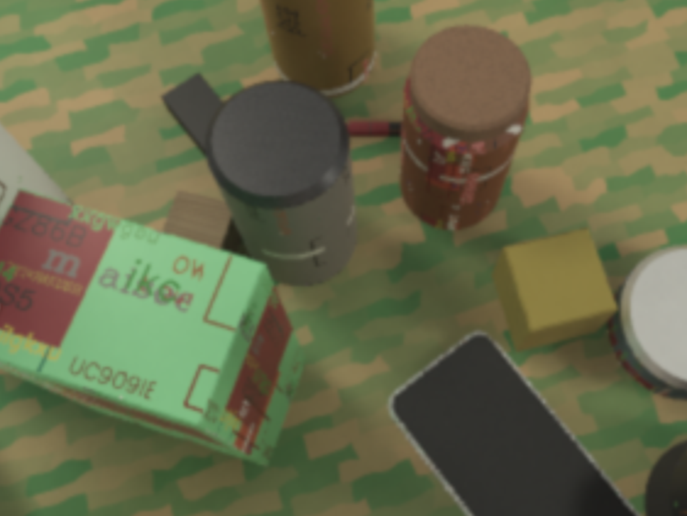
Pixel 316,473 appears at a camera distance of 42.1 cm.
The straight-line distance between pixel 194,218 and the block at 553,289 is 20.2 cm.
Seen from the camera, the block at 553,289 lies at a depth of 39.9 cm.
